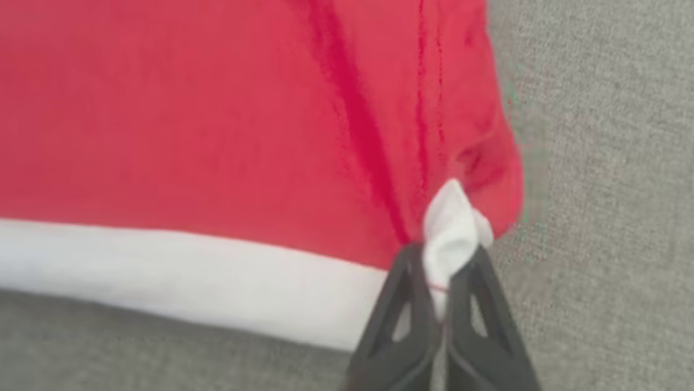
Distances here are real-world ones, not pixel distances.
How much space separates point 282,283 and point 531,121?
3.39 inches

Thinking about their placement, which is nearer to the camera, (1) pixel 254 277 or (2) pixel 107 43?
(1) pixel 254 277

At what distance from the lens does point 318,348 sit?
150 millimetres

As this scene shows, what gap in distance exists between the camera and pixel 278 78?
0.174 metres

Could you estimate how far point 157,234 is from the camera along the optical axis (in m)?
0.154

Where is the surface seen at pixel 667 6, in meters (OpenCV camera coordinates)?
(0.107, -0.064, 0.194)

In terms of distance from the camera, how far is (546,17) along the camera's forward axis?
0.629 feet

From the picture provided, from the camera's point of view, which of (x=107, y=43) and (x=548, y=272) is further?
(x=107, y=43)

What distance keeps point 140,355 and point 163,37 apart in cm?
8.8

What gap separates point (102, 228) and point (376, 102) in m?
0.074

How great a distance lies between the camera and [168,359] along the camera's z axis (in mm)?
153

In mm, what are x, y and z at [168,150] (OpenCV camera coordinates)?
(-46, -12, 166)

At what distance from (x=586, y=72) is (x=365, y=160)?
0.078 meters

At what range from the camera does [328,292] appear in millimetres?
138

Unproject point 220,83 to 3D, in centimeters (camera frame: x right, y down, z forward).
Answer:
(-3.4, -3.1, 17.4)

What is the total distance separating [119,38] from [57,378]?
0.092m

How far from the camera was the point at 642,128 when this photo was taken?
0.172m

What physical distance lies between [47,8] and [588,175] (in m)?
0.161

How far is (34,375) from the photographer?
0.509 feet

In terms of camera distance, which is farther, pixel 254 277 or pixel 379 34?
pixel 379 34

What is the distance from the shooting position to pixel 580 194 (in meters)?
0.164
